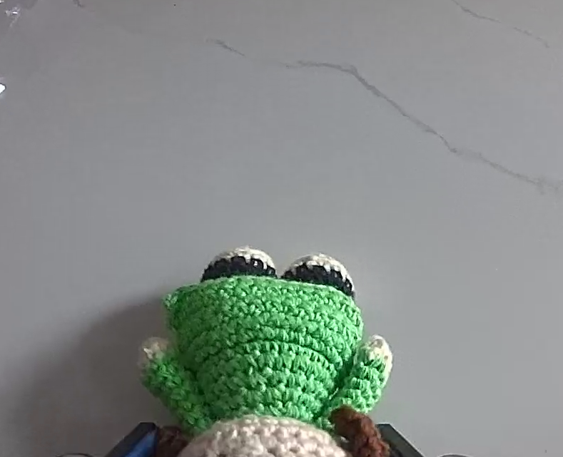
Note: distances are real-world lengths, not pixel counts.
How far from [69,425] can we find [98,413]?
0.012 m

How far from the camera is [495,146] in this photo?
226 millimetres

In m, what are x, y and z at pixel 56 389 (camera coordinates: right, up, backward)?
(-0.084, -0.058, -0.177)

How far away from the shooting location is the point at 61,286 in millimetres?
200

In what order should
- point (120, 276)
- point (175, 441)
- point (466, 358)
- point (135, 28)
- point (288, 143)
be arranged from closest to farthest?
1. point (175, 441)
2. point (466, 358)
3. point (120, 276)
4. point (288, 143)
5. point (135, 28)

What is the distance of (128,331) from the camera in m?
0.188

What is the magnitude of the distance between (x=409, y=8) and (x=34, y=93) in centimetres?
21.4

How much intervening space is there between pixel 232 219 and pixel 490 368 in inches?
4.48

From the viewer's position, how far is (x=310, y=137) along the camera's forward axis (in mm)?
233

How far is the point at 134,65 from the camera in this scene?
0.268 metres

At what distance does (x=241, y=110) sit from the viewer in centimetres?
24.4

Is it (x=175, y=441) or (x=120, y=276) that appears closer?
(x=175, y=441)

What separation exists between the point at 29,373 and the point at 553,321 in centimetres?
20.1

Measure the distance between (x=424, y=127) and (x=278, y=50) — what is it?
0.285 ft

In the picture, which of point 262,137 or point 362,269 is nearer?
point 362,269

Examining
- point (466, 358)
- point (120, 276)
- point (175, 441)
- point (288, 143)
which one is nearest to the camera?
point (175, 441)

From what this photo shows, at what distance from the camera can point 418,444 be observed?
0.160 meters

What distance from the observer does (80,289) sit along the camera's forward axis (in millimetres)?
199

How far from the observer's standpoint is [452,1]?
0.947 feet

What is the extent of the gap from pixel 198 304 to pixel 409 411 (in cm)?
8.4

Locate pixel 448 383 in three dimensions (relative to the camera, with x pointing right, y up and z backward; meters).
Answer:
(0.058, -0.052, -0.171)

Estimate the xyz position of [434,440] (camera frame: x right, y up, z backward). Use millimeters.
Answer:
(52, -69, -160)
